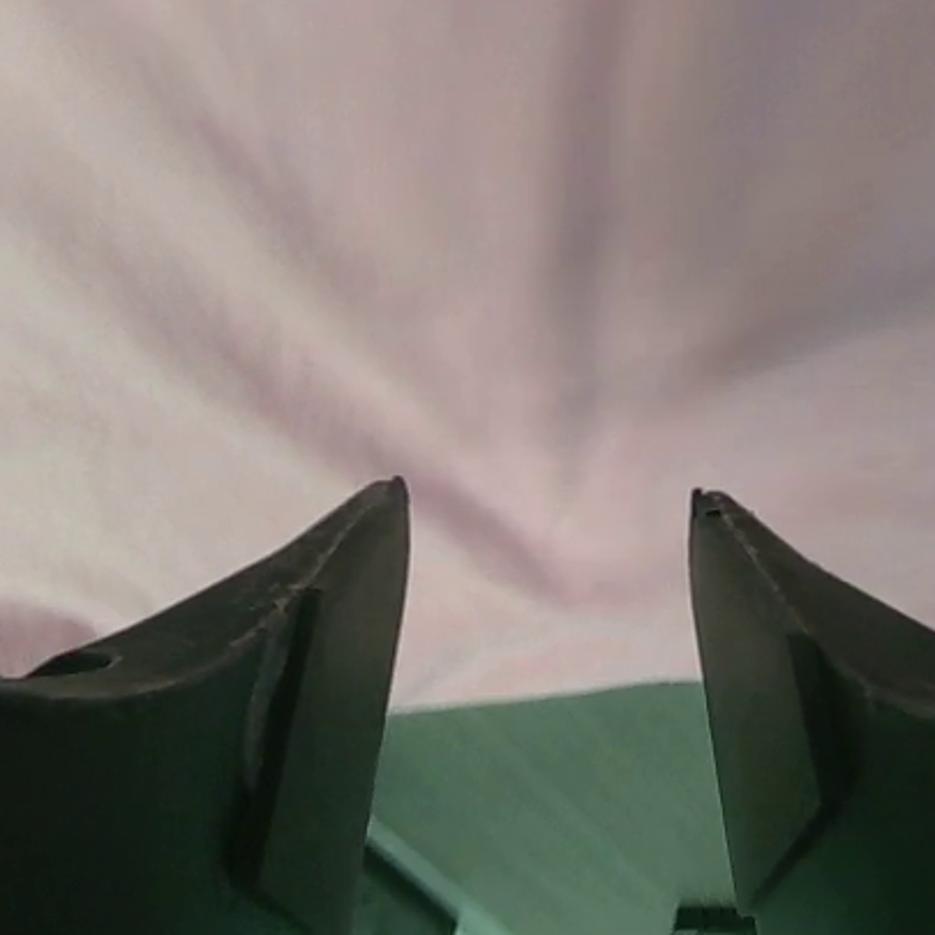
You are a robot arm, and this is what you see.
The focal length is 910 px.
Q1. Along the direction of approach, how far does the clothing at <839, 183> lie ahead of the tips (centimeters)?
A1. 4.0 centimeters.

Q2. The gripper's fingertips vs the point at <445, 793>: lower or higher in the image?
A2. Higher.

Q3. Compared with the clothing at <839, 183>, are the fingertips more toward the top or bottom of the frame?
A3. Bottom.

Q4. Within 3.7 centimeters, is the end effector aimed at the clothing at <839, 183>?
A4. Nope.

